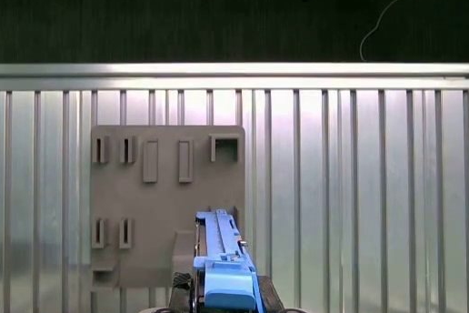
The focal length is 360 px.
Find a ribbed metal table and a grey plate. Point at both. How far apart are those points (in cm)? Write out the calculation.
Ribbed metal table: at (364, 188), depth ≈ 49.5 cm
Grey plate: at (164, 197), depth ≈ 47.9 cm
Offset in the image plane ≈ 27.5 cm
Depth offset = 49.5 - 47.9 = 1.6 cm
Total distance = √(offset in the image plane² + depth offset²) = √(27.5² + 1.6²) = 27.5 cm
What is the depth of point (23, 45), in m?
1.306
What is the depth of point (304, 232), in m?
0.493
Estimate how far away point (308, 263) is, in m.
0.492
